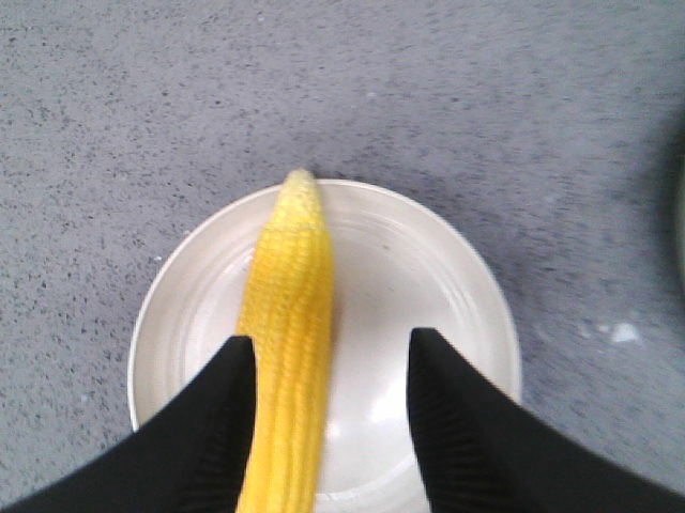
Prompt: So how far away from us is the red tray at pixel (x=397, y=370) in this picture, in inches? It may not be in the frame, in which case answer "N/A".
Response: N/A

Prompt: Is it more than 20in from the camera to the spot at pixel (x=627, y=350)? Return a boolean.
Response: false

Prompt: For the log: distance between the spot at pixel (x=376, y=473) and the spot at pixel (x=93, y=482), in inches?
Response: Straight-line distance, the spot at pixel (x=376, y=473) to the spot at pixel (x=93, y=482): 9.2in.

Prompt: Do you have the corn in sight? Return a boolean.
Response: true

